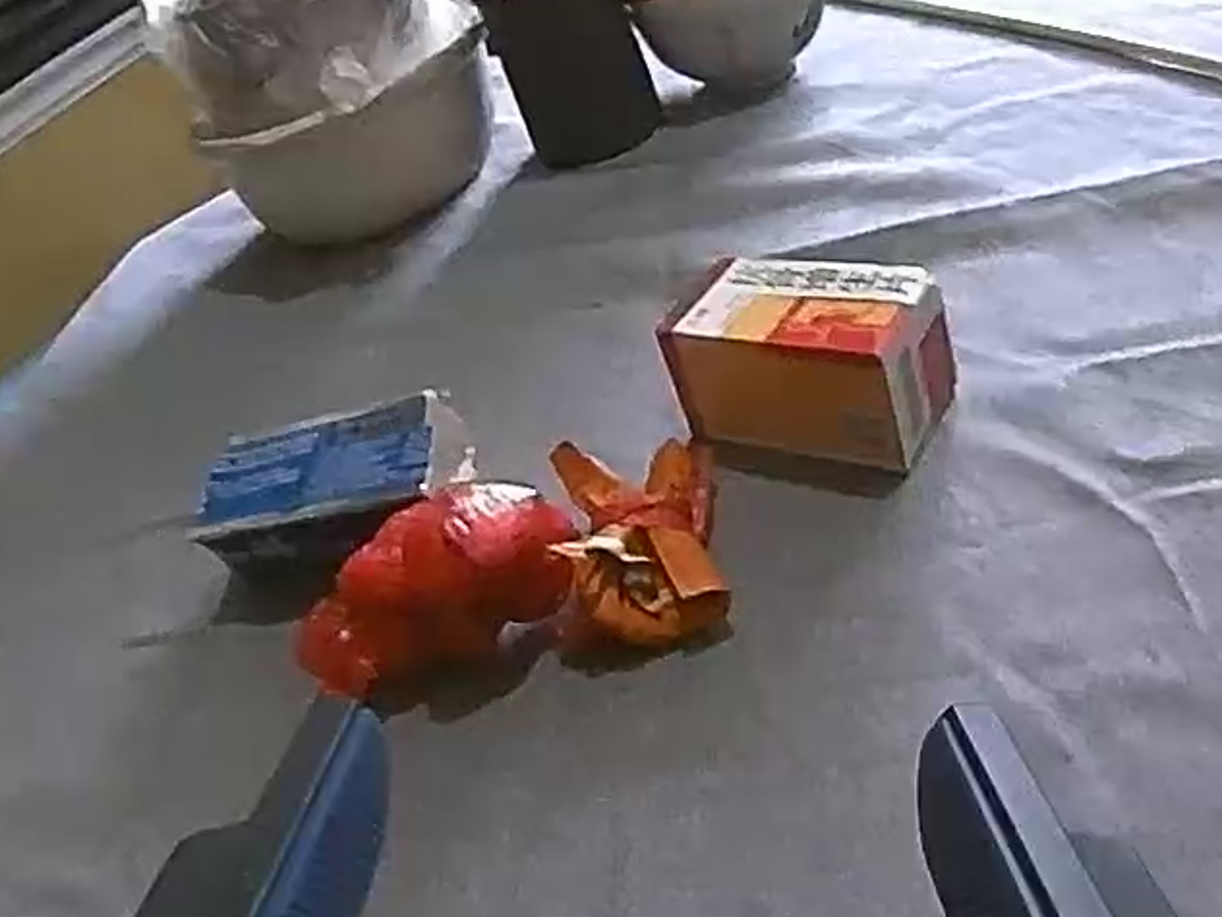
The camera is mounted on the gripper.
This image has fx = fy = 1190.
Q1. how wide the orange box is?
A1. 6.3 cm

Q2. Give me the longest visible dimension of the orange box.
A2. 9.4 cm

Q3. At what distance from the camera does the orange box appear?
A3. 35.6 cm

